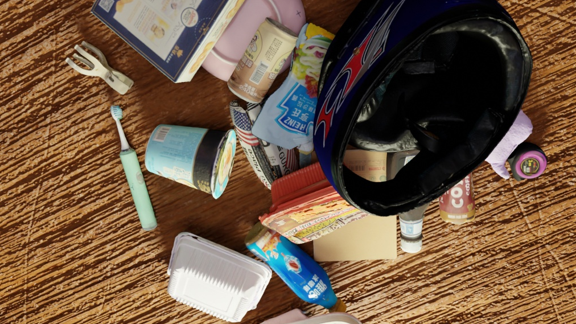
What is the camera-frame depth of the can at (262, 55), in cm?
76.0
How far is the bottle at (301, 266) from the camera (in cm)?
90.3
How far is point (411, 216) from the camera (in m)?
0.846
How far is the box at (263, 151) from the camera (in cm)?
84.4
